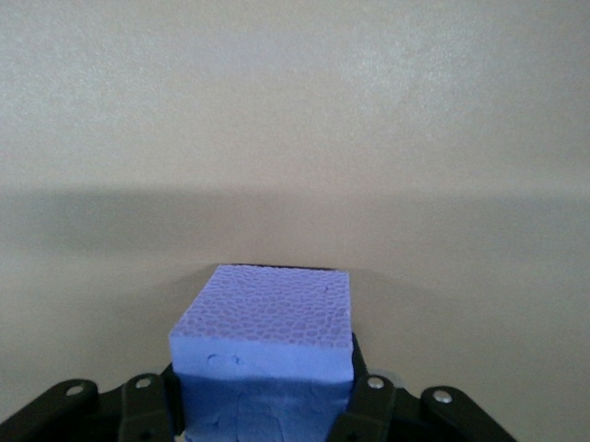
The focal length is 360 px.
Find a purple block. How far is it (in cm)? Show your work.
Location: (261, 345)
Opposite edges: (171, 353), (350, 353)
Span in pixels = 350 - 171 = 179 px
Physical span ≈ 5.8 cm
Depth = focal length · physical span / span in pixels = 360 · 5.8 / 179 = 11.7 cm
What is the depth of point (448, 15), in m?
0.145
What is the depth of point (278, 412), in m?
0.117
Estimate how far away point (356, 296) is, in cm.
17.3
